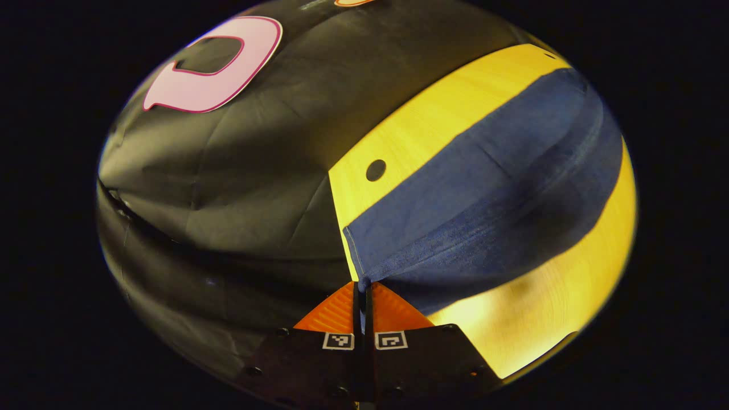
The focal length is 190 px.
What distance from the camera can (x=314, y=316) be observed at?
8.6 cm

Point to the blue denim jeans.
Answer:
(484, 216)

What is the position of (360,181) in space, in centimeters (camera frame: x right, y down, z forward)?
(-0.8, -5.9, 35.7)

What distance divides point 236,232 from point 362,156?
45.8 cm

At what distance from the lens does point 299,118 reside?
1.002 feet

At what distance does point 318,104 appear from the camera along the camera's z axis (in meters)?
0.293

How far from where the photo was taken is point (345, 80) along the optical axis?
260 mm

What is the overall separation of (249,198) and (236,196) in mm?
41

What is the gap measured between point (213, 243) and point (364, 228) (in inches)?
20.39

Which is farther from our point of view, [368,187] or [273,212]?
[273,212]

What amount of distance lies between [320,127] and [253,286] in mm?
489

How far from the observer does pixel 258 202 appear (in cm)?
43.5

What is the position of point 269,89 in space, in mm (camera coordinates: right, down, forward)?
(-175, -249, 233)

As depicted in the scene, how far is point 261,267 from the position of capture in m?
0.482

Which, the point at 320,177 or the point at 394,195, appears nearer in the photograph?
the point at 394,195

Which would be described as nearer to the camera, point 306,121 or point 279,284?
point 306,121

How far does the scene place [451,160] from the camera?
226mm

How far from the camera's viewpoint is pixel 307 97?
0.892ft
